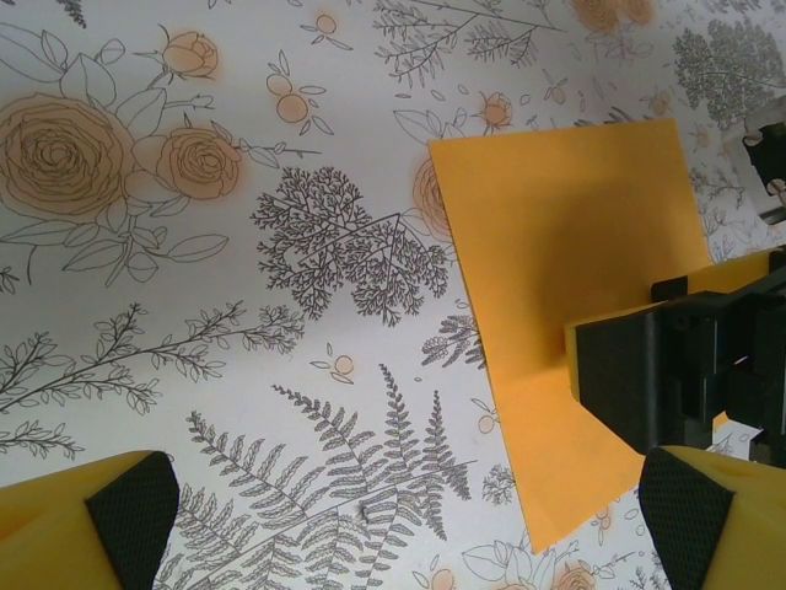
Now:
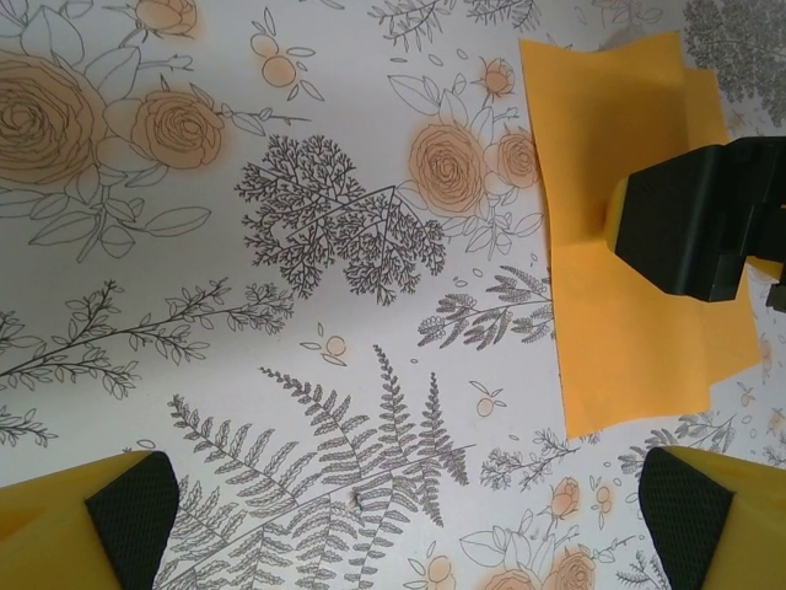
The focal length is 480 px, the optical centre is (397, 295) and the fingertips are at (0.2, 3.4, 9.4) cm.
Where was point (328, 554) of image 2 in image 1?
[335, 566]
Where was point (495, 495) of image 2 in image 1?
[496, 510]
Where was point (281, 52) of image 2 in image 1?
[294, 90]
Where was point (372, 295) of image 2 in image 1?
[378, 317]
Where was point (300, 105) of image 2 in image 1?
[311, 139]
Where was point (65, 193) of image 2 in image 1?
[96, 223]
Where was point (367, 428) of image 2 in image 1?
[373, 443]
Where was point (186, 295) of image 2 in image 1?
[204, 317]
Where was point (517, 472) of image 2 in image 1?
[518, 488]
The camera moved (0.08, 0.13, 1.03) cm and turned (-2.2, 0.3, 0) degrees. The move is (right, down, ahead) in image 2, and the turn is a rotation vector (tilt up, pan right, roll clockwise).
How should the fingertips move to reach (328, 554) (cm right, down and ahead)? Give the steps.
In image 1: (335, 566)
Lens distortion: small
Corrected for the turn = (335, 566) rotated by (2.2, -0.3, 0) degrees = (334, 542)
Shift in y = 542 - 554 = -12 px
Pixels from centre = 542 - 295 = 247 px
Depth = (focal length × move down - pixels from centre × move ahead) / shift = (480 × 0.13 - 247 × 1.03) / (-12) = (62.4 - 254.41) / (-12) = -192.01 / (-12) = 16.0 cm
Right of the camera = (x - centre x) × depth / focal length = (328 - 397) × 16.0 / 480 = -2.3 cm
Down from the camera = (y - centre y) × depth / focal length = (554 - 295) × 16.0 / 480 = 8.6 cm
Offset = (right, down, depth) - fingertips = (-2.3, 8.6, 16.0) - (0.2, 3.4, 9.4) = (-2.5, 5.2, 6.6) cm
Between the fingers? no
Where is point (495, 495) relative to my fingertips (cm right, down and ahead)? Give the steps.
In image 1: (496, 510)
Lens distortion: small
Corrected for the turn = (496, 510) rotated by (2.2, -0.3, 0) degrees = (492, 488)
Shift in y = 488 - 495 = -7 px, too small to triangulate
Depth ≈ 20.6 cm
Right of the camera = (x - centre x) × depth / focal length = (495 - 397) × 20.6 / 480 = 4.2 cm
Down from the camera = (y - centre y) × depth / focal length = (495 - 295) × 20.6 / 480 = 8.6 cm
Offset = (right, down, depth) - fingertips = (4.2, 8.6, 20.6) - (0.2, 3.4, 9.4) = (4.0, 5.2, 11.2) cm
Between the fingers? no
